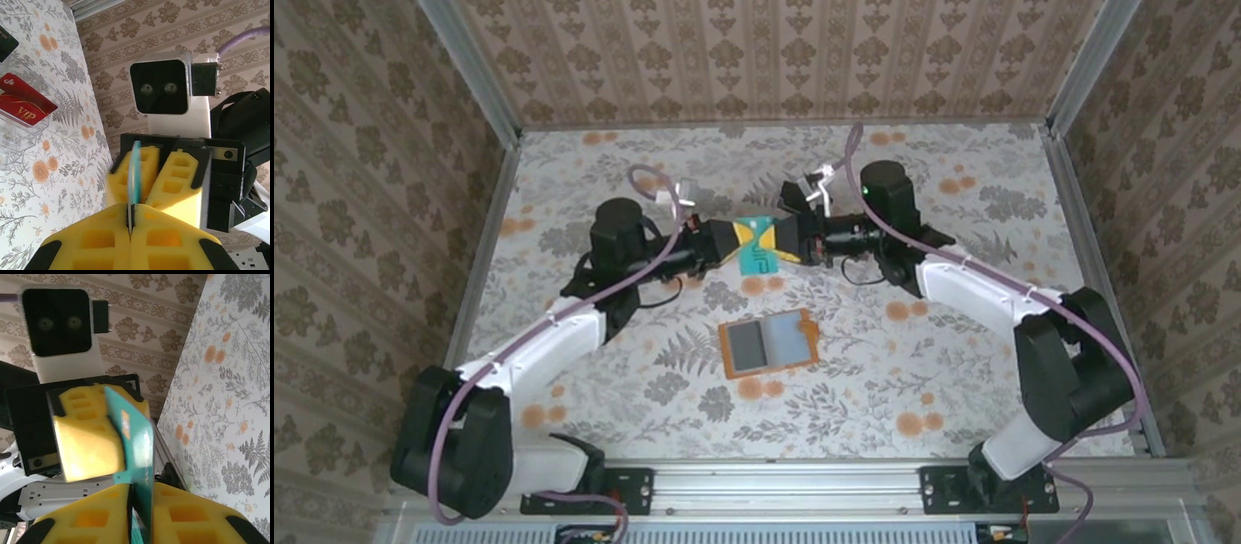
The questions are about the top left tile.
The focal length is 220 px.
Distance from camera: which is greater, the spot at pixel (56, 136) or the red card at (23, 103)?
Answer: the spot at pixel (56, 136)
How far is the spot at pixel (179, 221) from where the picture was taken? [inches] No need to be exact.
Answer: 3 in
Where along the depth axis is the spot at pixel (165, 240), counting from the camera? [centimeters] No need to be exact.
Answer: 7 cm
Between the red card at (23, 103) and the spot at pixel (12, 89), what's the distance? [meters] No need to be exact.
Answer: 0.03 m
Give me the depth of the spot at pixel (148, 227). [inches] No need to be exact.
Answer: 3 in
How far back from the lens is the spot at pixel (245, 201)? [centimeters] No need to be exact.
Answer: 26 cm
